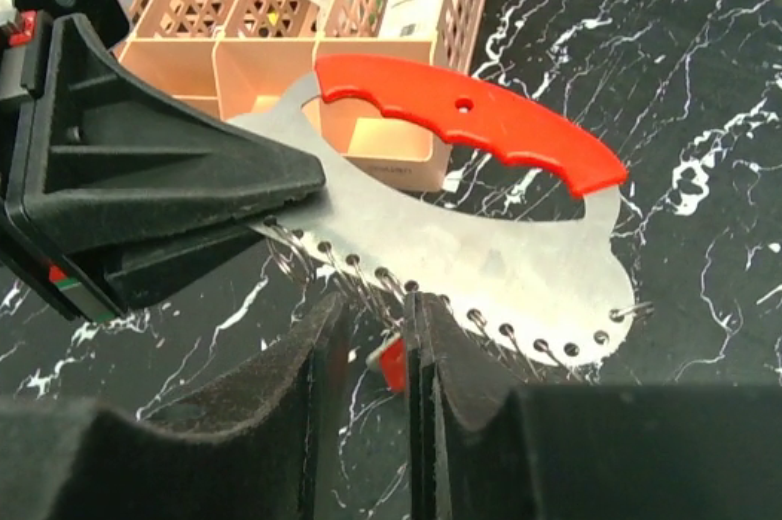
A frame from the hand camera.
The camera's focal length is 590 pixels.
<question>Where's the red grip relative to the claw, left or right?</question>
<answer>Right.</answer>
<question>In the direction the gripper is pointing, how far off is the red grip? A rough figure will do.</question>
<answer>Roughly 8 cm.</answer>
